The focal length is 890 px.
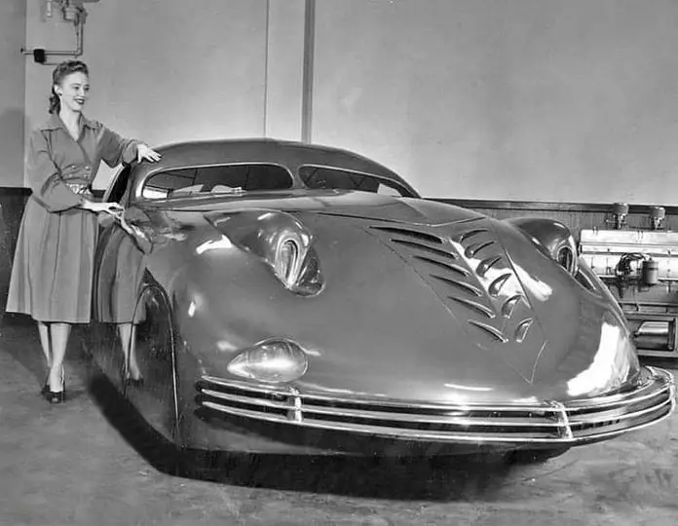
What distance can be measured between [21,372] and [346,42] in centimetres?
307

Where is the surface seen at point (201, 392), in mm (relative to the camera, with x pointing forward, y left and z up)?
(2117, 329, -308)

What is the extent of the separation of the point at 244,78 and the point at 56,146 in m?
2.71

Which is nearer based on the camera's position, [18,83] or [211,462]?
[211,462]

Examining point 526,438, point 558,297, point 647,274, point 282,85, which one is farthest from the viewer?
point 282,85

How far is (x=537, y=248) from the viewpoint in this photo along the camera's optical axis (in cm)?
270

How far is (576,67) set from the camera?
18.7ft

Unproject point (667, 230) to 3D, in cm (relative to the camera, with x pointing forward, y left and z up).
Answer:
(530, -196, 19)

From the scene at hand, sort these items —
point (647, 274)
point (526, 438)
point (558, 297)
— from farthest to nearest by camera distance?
point (647, 274)
point (558, 297)
point (526, 438)

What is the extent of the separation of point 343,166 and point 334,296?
126cm

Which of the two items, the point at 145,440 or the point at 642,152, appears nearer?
the point at 145,440

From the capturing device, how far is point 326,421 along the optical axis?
2.00 m

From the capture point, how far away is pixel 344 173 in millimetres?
3432

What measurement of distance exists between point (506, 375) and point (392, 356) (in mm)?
274

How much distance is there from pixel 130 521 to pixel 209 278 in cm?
62

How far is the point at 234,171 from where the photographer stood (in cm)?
329

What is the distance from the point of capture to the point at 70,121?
130 inches

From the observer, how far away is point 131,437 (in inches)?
114

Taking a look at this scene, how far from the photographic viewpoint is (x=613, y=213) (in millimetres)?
5566

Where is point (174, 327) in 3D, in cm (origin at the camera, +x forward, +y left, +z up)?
(223, 41, -16)

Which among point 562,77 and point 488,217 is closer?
point 488,217

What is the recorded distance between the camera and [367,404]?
2.01 m

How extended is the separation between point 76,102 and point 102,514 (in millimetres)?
1686
